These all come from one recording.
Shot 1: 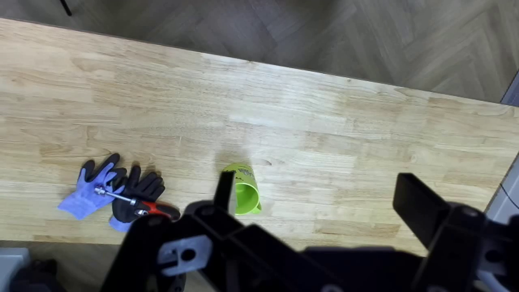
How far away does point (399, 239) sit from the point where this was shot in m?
About 0.916 m
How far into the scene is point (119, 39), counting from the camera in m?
About 0.577 m
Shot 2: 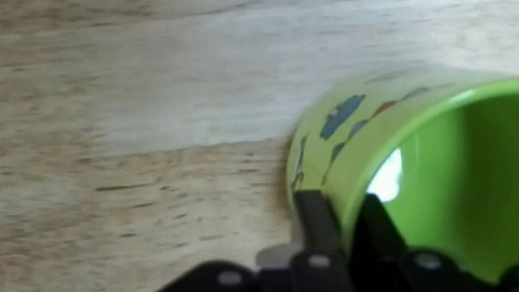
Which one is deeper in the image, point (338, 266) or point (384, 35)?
Point (384, 35)
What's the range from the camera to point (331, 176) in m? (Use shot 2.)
About 0.179 m
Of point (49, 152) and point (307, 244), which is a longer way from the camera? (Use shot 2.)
Point (49, 152)
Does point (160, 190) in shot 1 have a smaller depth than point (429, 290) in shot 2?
No
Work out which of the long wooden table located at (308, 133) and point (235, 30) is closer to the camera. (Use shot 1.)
The long wooden table located at (308, 133)
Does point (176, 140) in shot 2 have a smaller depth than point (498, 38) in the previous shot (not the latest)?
Yes
